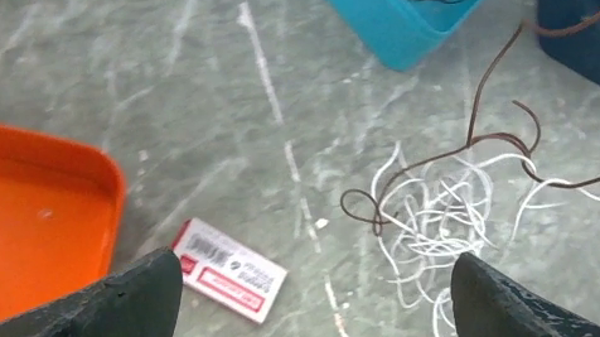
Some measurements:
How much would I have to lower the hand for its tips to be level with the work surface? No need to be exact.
207mm
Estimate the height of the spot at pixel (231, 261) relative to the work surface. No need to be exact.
17mm
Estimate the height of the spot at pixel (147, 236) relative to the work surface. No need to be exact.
0mm
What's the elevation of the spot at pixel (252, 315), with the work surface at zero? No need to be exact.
16mm
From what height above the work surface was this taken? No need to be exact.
340mm
